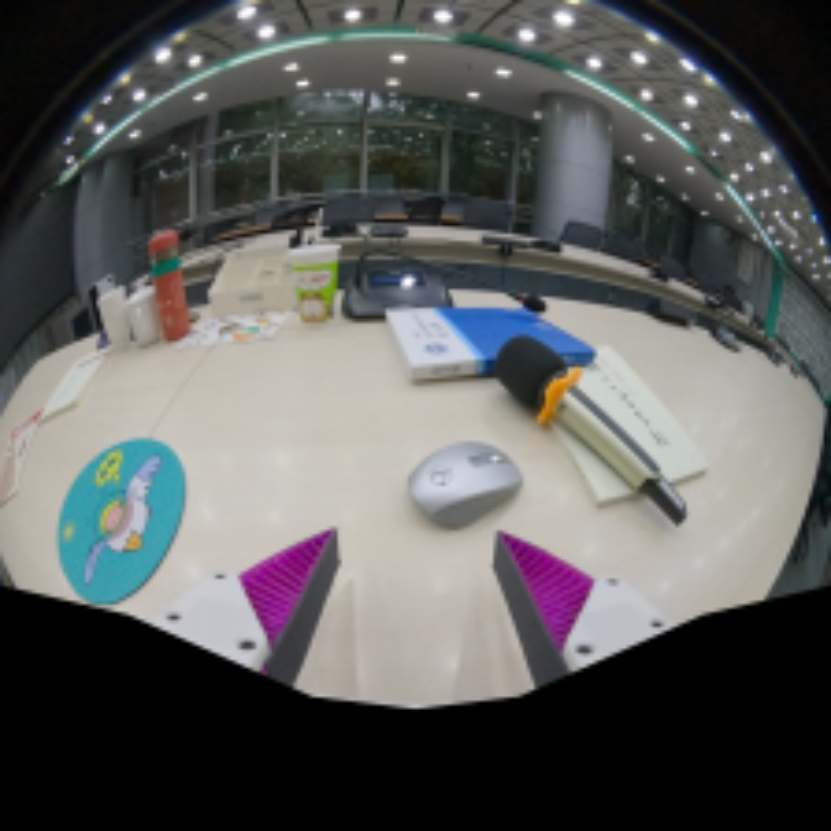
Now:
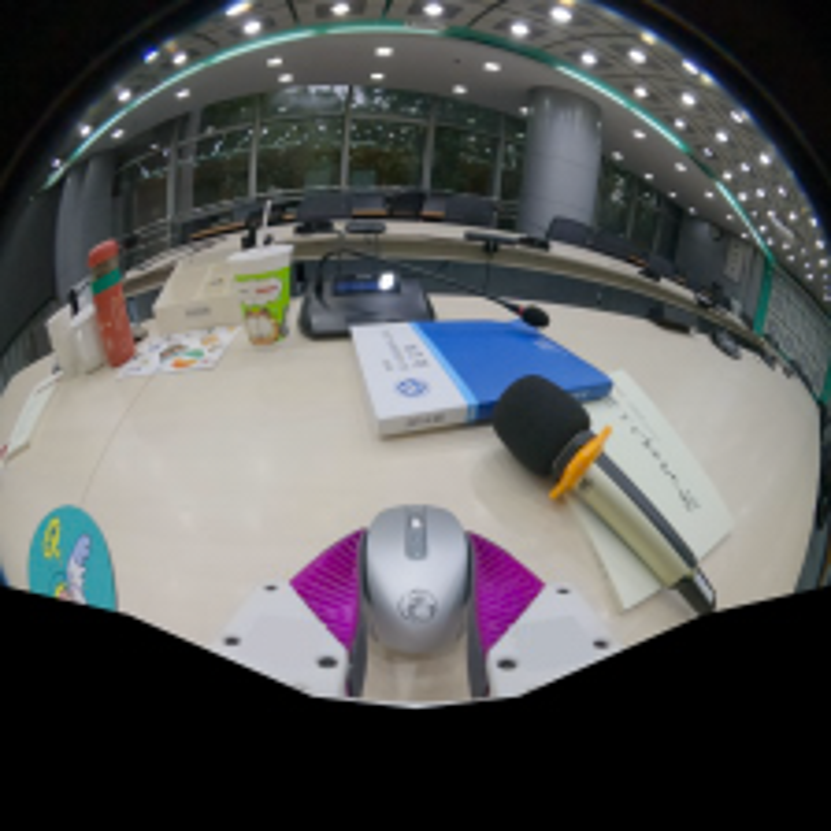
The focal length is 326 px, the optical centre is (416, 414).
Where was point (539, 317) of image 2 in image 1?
[538, 304]
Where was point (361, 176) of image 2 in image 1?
[380, 180]
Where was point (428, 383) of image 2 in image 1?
[448, 347]
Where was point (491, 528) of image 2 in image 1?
[493, 439]
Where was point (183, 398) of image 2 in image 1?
[249, 360]
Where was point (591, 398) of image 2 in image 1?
[577, 364]
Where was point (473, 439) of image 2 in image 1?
[482, 386]
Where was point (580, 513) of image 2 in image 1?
[562, 434]
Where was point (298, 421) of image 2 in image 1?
[349, 372]
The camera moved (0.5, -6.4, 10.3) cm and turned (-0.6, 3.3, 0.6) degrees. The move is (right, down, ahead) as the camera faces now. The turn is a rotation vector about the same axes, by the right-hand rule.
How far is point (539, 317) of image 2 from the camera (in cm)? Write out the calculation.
Same point in image 1: (538, 304)
Lens distortion: too large to triangulate
Depth by eye ≈ 43.9 cm
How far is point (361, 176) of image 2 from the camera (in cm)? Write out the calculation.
Same point in image 1: (380, 180)
Lens distortion: too large to triangulate
Depth by eye ≈ 380.1 cm
